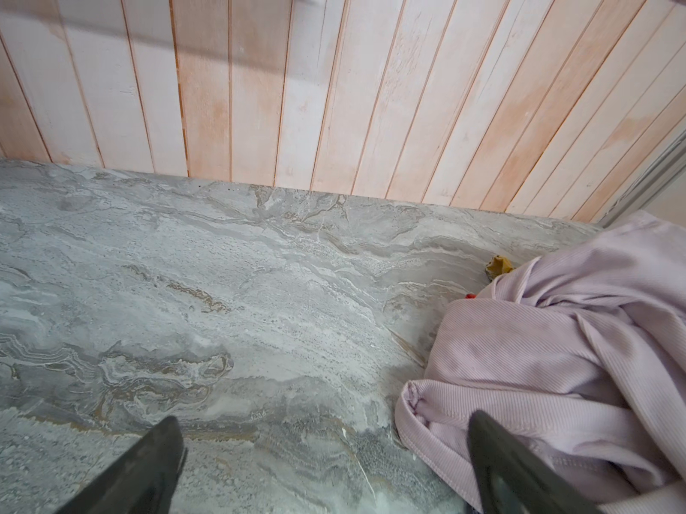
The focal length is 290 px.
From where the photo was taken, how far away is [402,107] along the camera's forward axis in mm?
467

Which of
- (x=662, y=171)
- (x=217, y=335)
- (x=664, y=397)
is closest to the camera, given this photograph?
(x=664, y=397)

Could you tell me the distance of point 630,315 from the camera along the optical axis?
0.221 m

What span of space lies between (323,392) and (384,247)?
22.7 centimetres

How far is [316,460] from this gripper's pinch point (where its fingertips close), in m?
0.160

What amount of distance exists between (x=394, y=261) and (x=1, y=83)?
544 millimetres

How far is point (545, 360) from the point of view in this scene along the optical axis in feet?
0.688

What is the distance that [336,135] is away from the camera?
0.470m

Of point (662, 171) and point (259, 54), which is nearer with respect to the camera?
point (259, 54)

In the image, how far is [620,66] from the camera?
503 mm

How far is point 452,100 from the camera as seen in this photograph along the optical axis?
1.571 ft

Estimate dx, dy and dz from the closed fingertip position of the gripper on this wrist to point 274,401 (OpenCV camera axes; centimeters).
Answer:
(-5.2, 6.3, 14.8)

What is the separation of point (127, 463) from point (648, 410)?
259mm

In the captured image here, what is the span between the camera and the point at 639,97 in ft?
1.787

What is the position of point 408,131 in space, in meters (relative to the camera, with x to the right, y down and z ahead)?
(0.106, -0.194, 0.493)

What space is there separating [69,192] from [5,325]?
19.0cm

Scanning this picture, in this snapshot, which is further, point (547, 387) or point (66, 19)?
point (66, 19)

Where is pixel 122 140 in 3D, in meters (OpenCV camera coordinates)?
(-0.323, -0.159, 0.405)

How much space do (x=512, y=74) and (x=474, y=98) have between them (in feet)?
0.193

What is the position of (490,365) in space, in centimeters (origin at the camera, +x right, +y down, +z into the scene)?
(11.3, 7.9, 23.0)

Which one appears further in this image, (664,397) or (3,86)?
(3,86)

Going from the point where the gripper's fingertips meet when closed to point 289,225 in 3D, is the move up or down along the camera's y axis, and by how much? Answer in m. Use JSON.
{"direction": "up", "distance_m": 0.094}

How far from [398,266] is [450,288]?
7.6 cm

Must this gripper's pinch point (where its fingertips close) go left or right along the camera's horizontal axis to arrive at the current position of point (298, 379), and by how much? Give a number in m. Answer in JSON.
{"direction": "left", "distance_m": 0.035}

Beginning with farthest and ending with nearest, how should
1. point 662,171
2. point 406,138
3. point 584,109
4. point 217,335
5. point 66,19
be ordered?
point 662,171 → point 584,109 → point 406,138 → point 66,19 → point 217,335

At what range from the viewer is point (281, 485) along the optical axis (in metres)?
0.203

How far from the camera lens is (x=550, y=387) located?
0.205 meters
